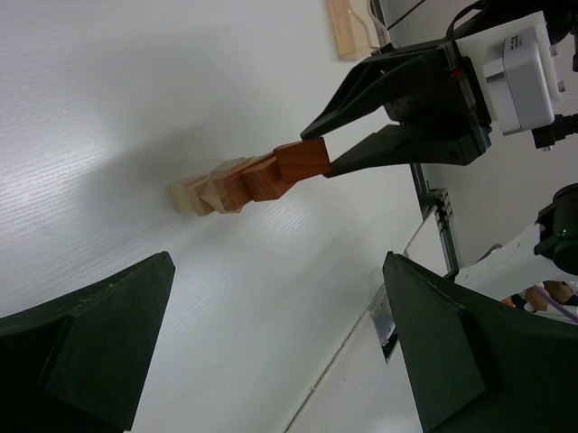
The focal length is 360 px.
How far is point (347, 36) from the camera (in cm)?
60.2
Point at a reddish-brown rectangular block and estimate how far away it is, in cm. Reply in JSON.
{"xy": [302, 160], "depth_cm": 29.3}
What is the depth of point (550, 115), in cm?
17.5
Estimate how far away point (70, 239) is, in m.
0.28
